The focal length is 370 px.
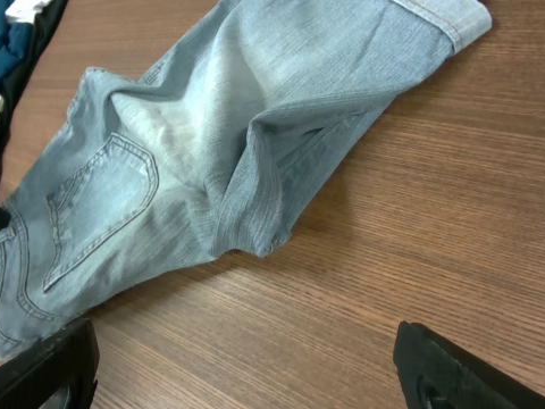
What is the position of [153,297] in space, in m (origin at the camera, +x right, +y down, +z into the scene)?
(-0.100, 0.078, 0.305)

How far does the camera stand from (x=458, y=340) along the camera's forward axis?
22.3 cm

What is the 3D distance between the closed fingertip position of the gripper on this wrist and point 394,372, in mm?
170

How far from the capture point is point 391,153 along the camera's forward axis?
271mm

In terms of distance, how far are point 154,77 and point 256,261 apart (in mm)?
205

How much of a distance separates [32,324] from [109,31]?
347mm

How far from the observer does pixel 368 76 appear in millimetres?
284

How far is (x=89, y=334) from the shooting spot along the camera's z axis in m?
0.088

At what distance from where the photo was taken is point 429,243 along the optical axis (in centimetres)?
24.4

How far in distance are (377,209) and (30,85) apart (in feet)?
1.570

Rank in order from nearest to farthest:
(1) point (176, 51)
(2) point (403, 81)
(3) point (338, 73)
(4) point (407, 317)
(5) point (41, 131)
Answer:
(4) point (407, 317) < (2) point (403, 81) < (3) point (338, 73) < (1) point (176, 51) < (5) point (41, 131)

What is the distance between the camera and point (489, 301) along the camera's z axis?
0.223m

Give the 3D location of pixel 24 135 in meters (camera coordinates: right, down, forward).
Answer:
(-0.311, -0.086, 0.442)

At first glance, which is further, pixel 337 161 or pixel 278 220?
pixel 337 161

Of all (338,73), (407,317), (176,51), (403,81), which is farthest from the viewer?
(176,51)

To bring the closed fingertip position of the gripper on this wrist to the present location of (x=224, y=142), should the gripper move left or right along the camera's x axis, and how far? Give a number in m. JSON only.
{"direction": "left", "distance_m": 0.031}

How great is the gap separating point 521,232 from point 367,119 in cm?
12.4

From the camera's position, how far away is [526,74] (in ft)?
0.836

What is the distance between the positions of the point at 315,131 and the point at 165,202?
127 millimetres

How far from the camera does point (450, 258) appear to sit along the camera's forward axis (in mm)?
237

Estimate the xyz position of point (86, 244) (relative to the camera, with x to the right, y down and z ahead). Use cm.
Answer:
(-15.2, 3.3, 29.4)

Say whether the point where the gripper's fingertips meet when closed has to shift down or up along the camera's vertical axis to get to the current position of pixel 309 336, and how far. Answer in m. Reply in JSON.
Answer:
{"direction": "down", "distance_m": 0.055}

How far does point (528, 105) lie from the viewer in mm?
248

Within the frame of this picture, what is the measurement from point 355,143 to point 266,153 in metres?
0.078

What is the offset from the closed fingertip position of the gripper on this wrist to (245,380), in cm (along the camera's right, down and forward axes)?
(-1.4, 8.9, 16.3)

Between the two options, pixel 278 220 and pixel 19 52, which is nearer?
pixel 278 220

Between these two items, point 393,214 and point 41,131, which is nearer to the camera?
point 393,214
